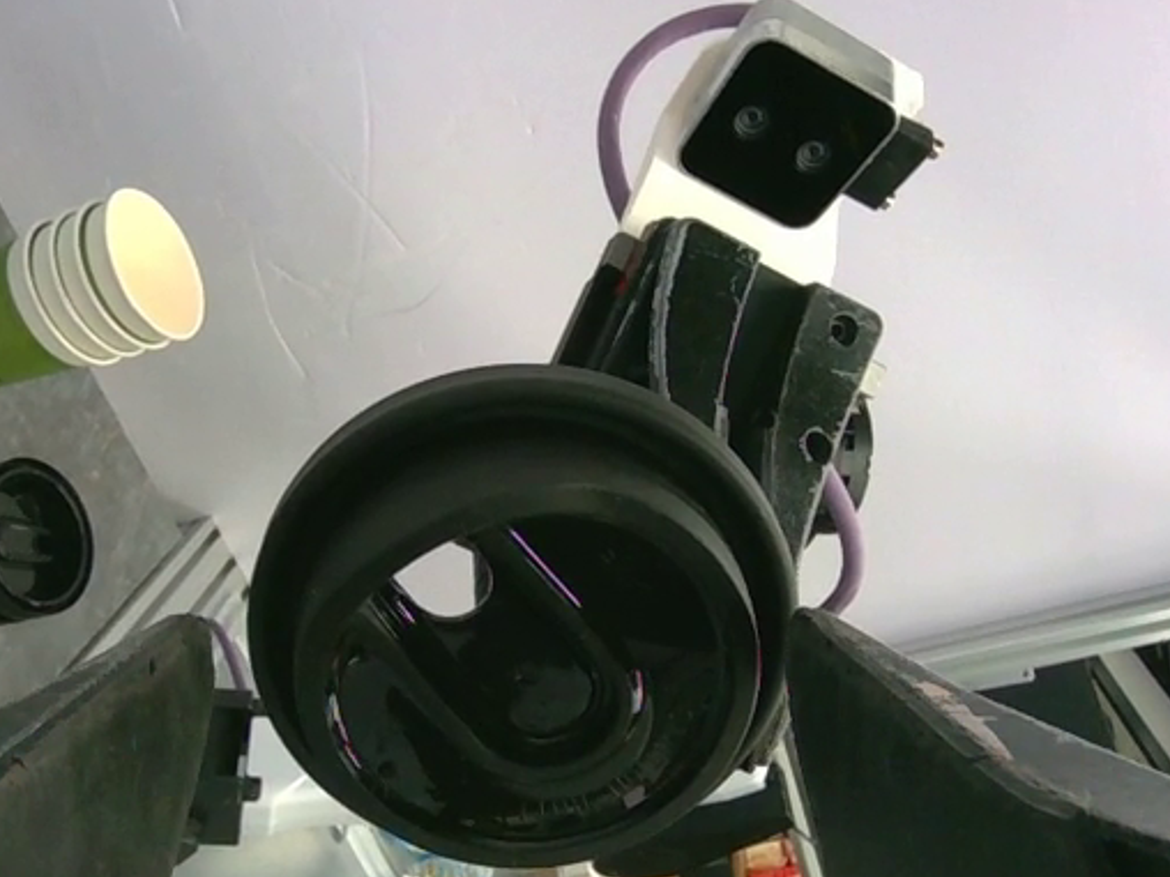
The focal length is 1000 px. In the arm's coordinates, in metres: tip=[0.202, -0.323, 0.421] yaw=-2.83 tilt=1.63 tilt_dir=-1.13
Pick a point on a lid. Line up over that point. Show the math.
Lid: at (528, 618)
Spot straight below the gripper: (493, 629)
Error right in the image ≈ -0.001 m
Error up in the image ≈ -0.001 m
Image right, in the arm's axes = (cos(yaw), sin(yaw)) = (cos(-2.83), sin(-2.83)) = (-0.952, -0.307)
Image up, in the arm's axes = (-sin(yaw), cos(yaw)) = (0.307, -0.952)
Move = error right × image right + error up × image up = -0.001 × (-0.952, -0.307) + (-0.001) × (0.307, -0.952) = (0.001, 0.001) m
Goal = tip + move = (0.202, -0.323) + (0.001, 0.001) = (0.203, -0.322) m
Length of the move = √(0.001² + 0.001²) = 0.001 m
Lined up before moving (within 0.02 m)? 0.001 < 0.02, so yes
